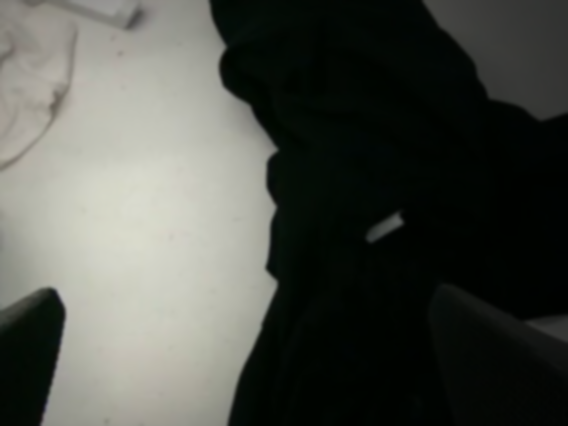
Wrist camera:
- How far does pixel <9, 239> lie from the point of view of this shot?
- Approximately 60.4 centimeters.
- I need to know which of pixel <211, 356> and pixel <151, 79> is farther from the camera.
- Pixel <151, 79>.
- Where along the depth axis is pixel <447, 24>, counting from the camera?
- Approximately 55.1 centimeters.
